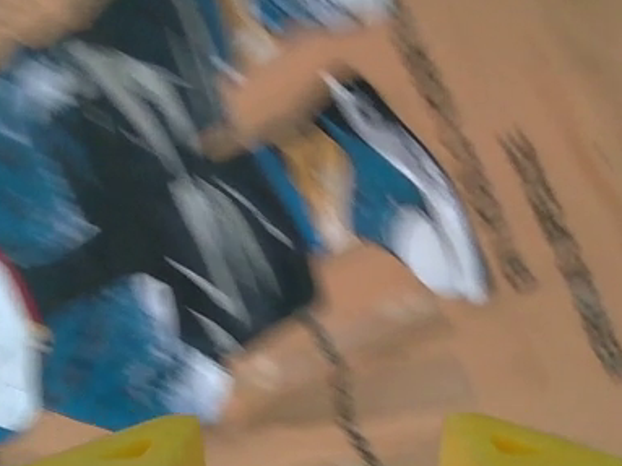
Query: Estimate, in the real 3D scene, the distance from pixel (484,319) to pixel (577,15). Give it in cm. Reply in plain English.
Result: Approximately 9.4cm.
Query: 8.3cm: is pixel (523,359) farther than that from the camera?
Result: yes
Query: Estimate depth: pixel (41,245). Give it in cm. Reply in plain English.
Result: Depth: 30.3cm.
